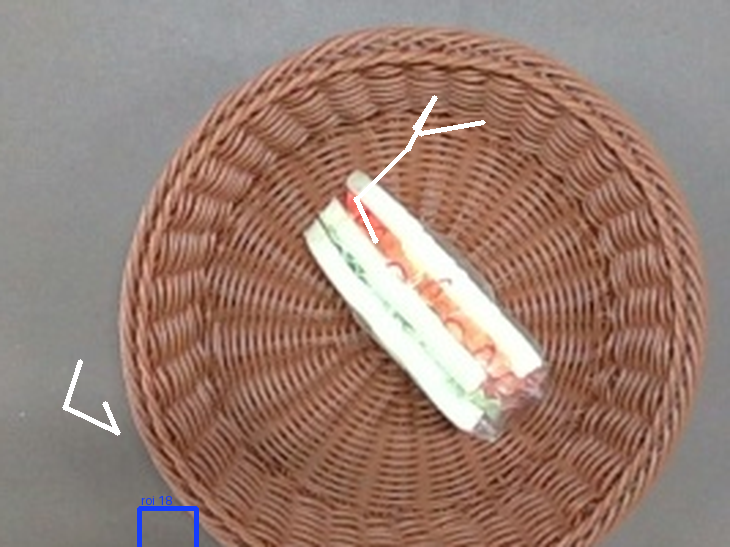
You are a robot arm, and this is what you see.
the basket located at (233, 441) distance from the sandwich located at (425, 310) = 0.150 m
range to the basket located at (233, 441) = 0.573 m
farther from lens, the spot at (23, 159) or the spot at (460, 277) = the spot at (23, 159)
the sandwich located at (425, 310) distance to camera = 0.489 m
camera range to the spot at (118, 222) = 0.582 m
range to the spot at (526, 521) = 0.564 m
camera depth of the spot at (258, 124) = 0.536 m
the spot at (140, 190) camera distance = 0.581 m
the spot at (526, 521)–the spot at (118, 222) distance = 0.274 m
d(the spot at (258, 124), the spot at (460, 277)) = 0.130 m
